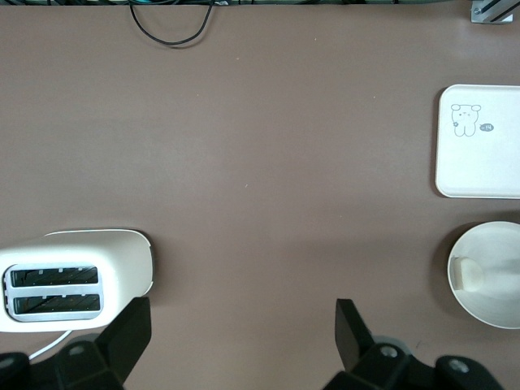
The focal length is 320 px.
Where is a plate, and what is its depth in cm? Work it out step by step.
Location: (491, 272)
Endpoints: (483, 223), (483, 322)
Apparent size = 322 − 223 = 99 px
Actual size ≈ 19.4 cm
Depth = focal length × actual size ÷ apparent size = 320 × 19.4 ÷ 99 = 62.7 cm
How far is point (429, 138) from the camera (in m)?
0.62
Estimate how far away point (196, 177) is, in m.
0.62
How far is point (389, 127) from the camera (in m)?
0.62
